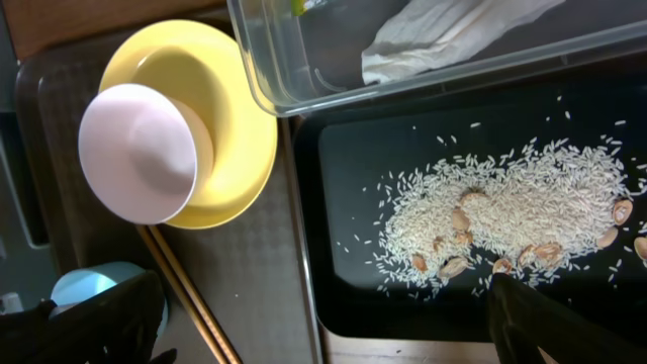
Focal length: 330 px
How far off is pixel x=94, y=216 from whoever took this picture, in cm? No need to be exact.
Maybe 36 centimetres.
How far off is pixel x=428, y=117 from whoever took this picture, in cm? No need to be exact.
Maybe 26 centimetres.
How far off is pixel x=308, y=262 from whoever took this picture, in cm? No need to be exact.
Maybe 28 centimetres.
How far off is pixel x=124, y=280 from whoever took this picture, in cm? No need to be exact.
Maybe 34 centimetres.
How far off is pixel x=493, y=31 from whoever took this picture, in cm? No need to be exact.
Maybe 23 centimetres.
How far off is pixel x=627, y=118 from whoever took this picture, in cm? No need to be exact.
Maybe 23 centimetres.
